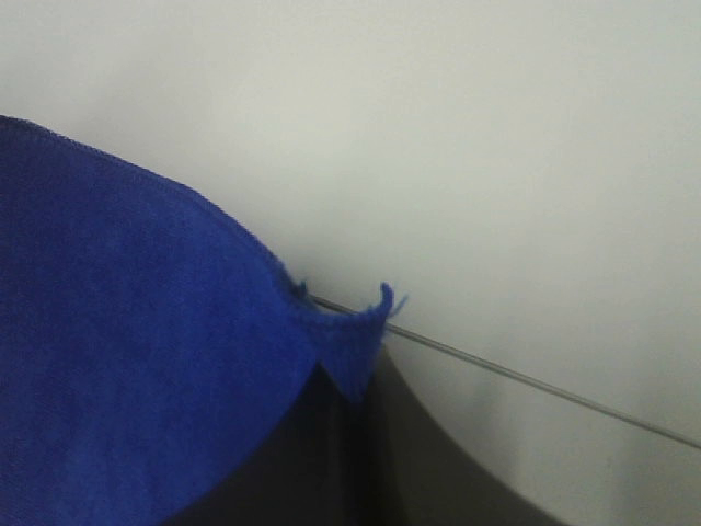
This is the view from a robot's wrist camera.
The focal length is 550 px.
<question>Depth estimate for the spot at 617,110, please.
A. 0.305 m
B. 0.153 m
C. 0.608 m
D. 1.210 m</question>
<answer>A. 0.305 m</answer>
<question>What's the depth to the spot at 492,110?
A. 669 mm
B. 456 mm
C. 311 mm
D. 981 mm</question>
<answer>C. 311 mm</answer>
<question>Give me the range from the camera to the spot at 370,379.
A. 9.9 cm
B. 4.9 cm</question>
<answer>A. 9.9 cm</answer>
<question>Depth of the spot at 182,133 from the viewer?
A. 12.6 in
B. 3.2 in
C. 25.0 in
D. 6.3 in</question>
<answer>A. 12.6 in</answer>
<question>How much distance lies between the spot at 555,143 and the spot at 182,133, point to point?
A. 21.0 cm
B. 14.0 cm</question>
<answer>A. 21.0 cm</answer>
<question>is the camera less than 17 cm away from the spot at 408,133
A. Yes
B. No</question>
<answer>B. No</answer>
